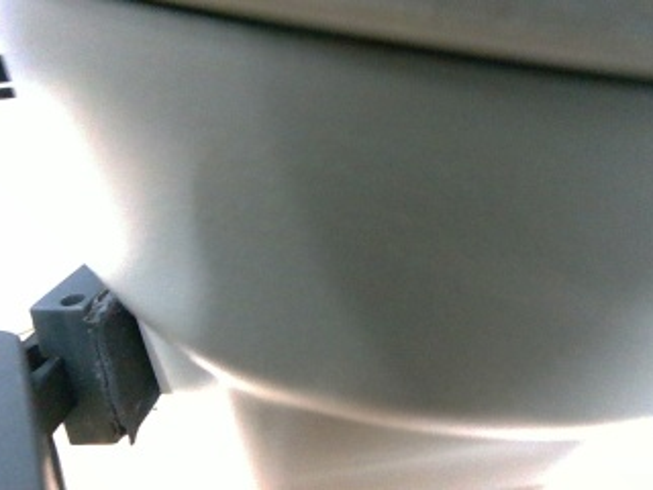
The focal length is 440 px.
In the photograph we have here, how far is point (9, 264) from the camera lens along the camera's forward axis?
0.749 feet

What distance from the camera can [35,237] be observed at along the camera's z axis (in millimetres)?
246

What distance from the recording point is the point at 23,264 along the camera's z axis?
0.230 metres

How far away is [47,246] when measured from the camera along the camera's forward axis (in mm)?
242

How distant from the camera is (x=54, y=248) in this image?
0.795 ft

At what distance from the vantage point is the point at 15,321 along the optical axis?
20.2cm
